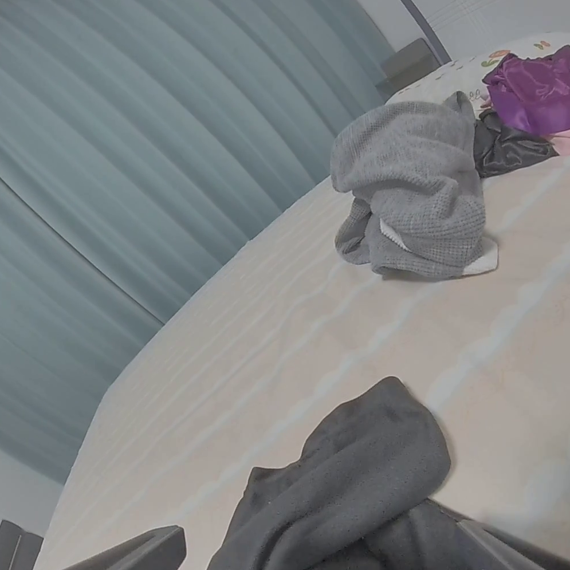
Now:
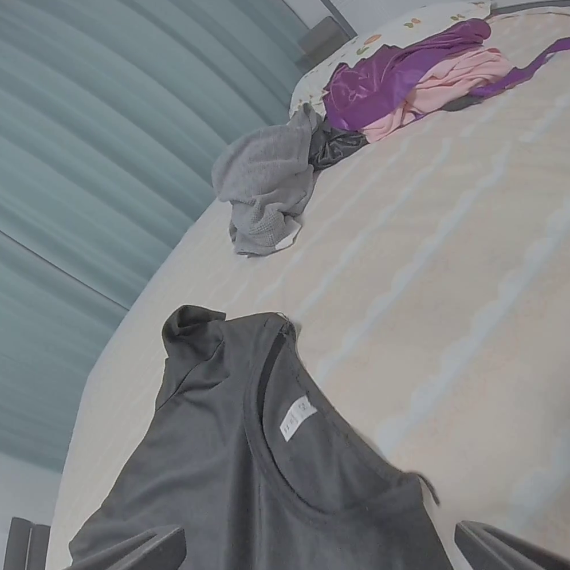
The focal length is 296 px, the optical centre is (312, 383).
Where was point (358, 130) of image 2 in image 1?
[544, 135]
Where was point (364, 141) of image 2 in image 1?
[551, 151]
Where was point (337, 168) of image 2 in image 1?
[520, 178]
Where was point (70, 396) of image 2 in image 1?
[83, 404]
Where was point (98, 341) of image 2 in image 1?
[121, 351]
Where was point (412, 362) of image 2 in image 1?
out of view
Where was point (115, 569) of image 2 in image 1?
on the gripper
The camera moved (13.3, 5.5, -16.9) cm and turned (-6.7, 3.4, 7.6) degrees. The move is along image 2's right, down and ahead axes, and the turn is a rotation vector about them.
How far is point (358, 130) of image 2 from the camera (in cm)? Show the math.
Same point in image 1: (544, 135)
Lens distortion: too large to triangulate
Estimated depth: about 35.3 cm
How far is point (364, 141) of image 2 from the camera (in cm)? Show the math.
Same point in image 1: (551, 151)
Lens distortion: too large to triangulate
Estimated depth: about 36.0 cm
